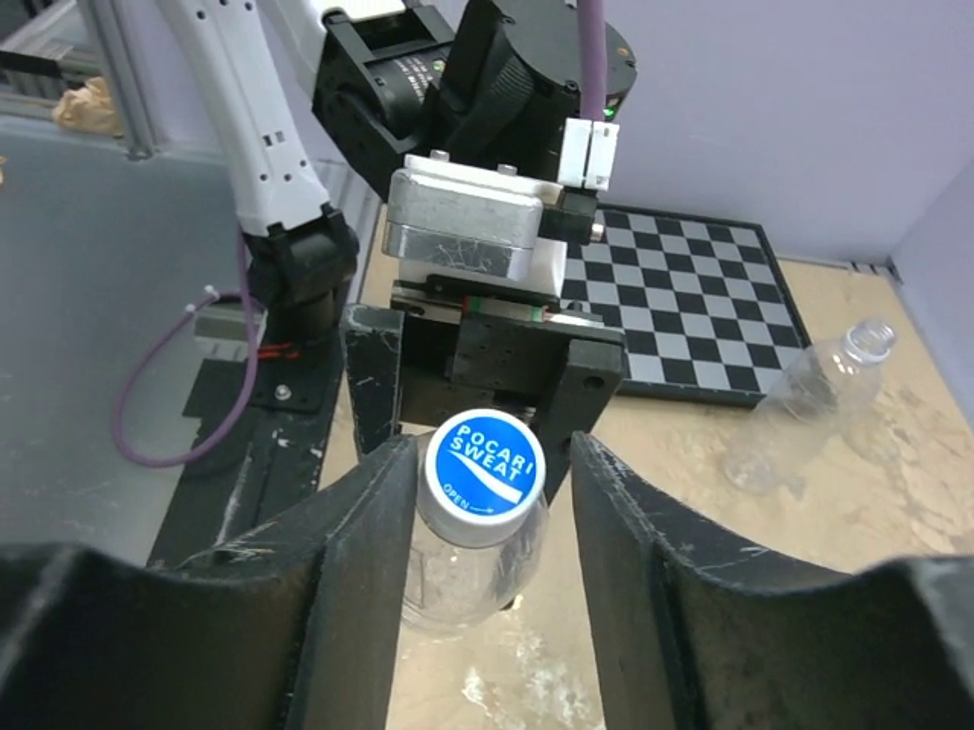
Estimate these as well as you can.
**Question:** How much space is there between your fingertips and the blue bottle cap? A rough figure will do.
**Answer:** 1 centimetre

